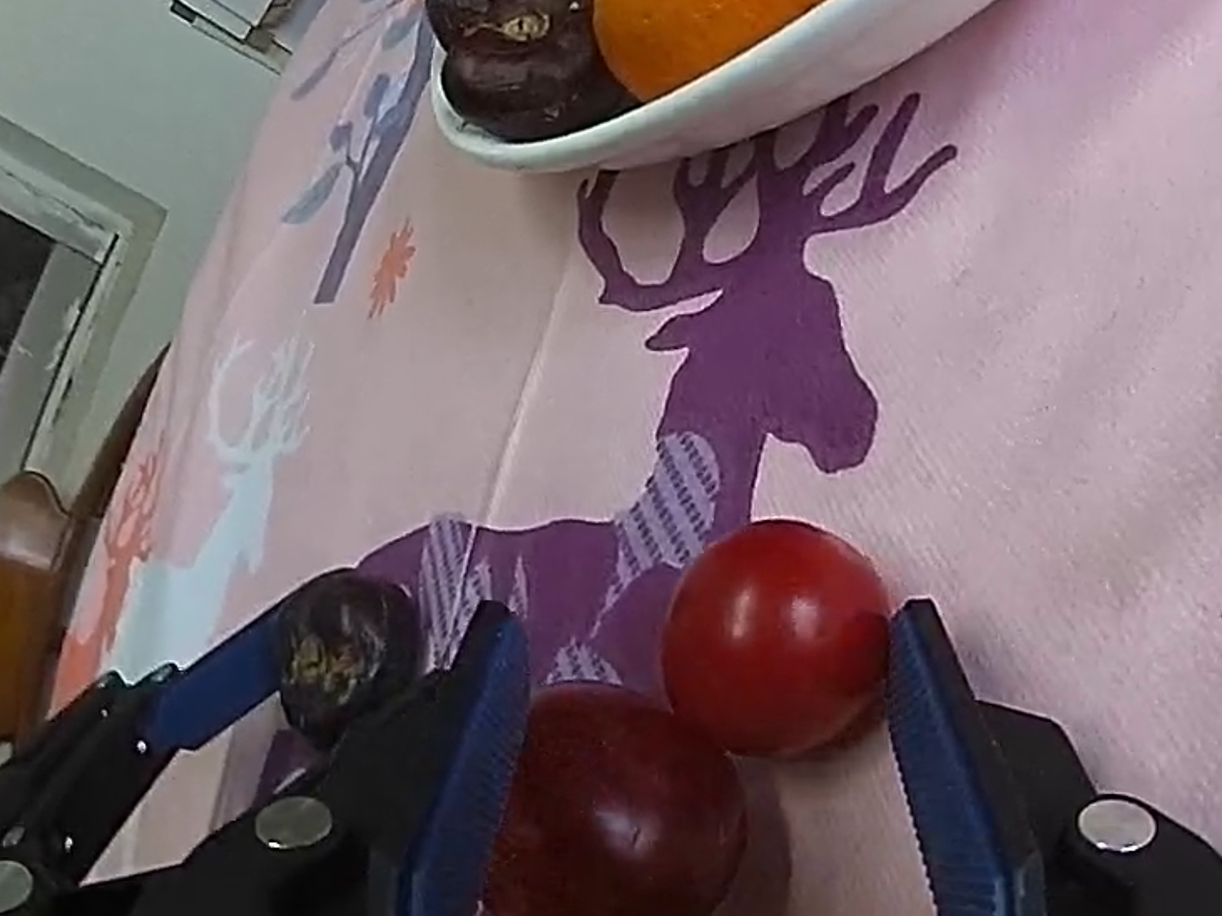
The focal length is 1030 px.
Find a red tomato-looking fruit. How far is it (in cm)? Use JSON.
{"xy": [776, 639], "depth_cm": 11.8}
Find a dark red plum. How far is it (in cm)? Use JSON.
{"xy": [614, 823], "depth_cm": 11.2}
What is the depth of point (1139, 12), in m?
0.144
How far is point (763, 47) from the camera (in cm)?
14.4
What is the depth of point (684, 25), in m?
0.161
